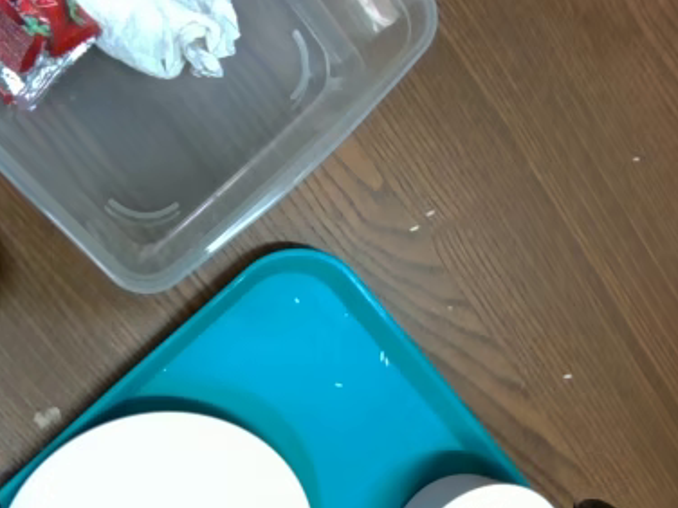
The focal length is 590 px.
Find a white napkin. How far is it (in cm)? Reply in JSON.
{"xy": [170, 26], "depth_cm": 27.8}
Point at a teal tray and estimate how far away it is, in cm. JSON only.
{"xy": [291, 359], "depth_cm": 36.5}
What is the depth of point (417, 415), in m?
0.392
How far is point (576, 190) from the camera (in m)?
0.400
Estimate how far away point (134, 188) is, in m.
0.327
